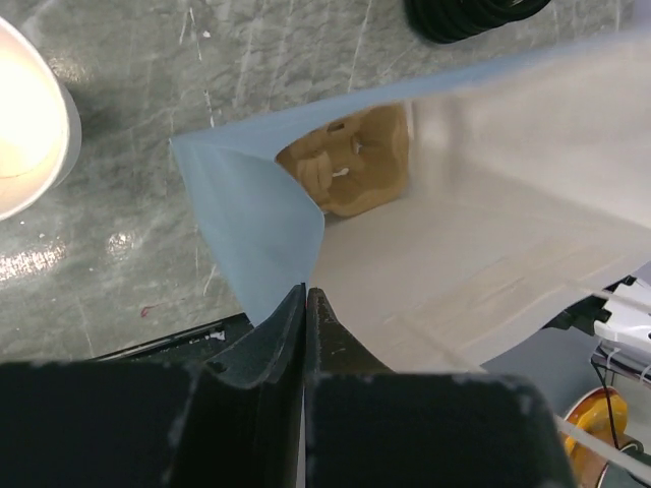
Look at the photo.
The camera's distance to the surface at 252,22 comes out to 339mm.
The camera's distance to the surface at 120,147 comes out to 320mm.
The camera's distance to the surface at 359,63 comes out to 390mm.
The camera's distance to the surface at 629,367 comes out to 699mm.
